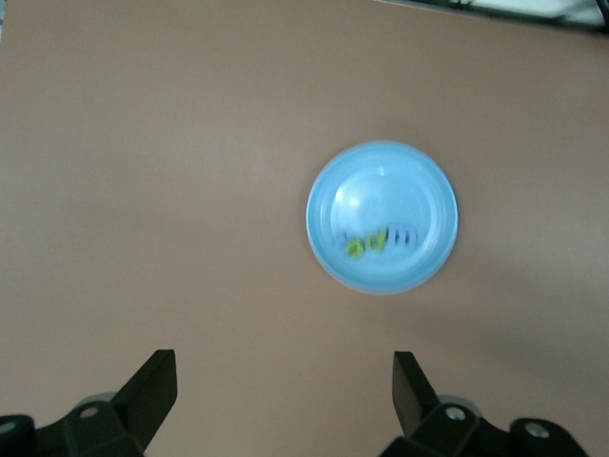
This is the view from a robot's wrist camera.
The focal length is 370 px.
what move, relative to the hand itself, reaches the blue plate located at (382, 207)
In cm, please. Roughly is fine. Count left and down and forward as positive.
[-11, -7, 36]
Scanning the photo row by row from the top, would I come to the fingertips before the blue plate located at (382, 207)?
no
